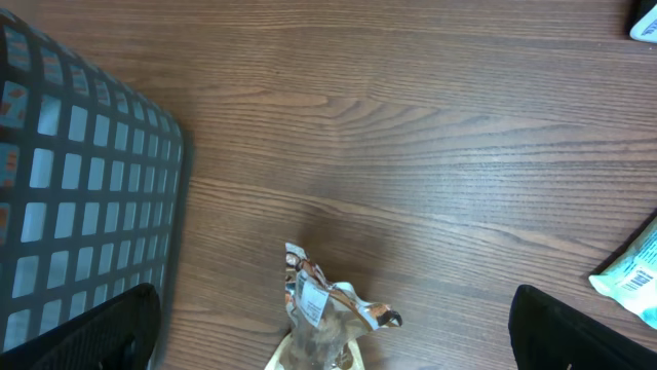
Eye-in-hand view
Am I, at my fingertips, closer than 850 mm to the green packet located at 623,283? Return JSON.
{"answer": true}

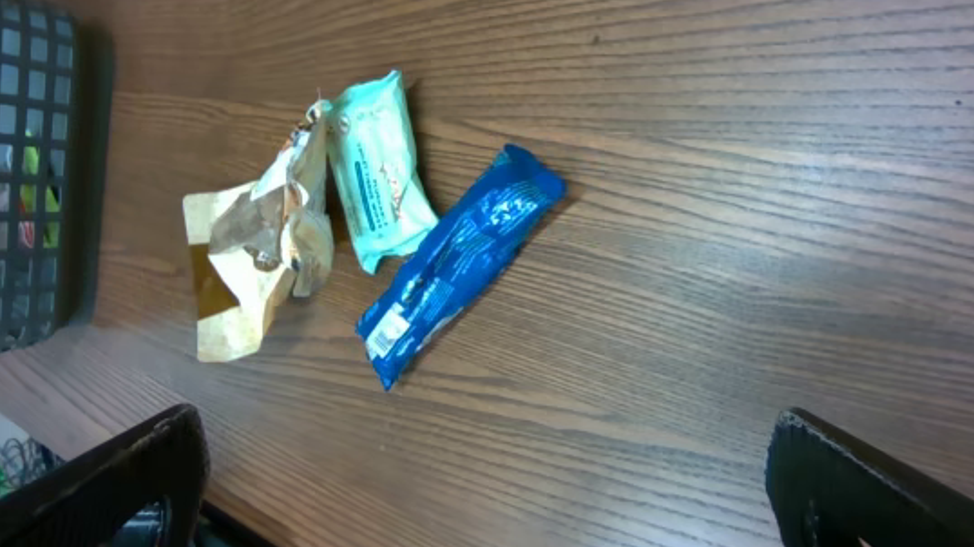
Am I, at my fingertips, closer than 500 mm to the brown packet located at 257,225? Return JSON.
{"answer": true}

